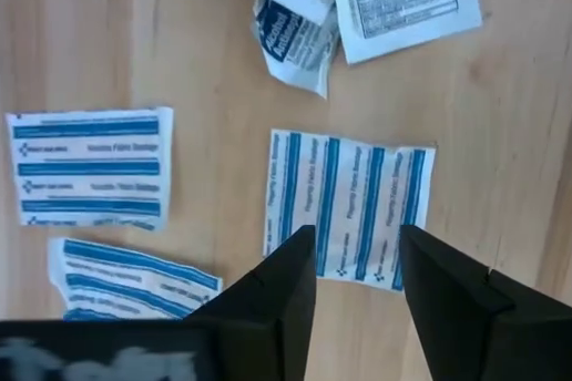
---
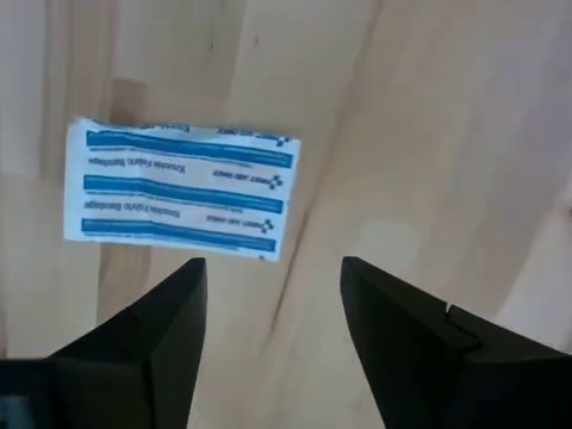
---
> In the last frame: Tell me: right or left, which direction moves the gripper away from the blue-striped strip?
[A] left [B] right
B
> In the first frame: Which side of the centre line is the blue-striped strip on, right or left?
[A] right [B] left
A
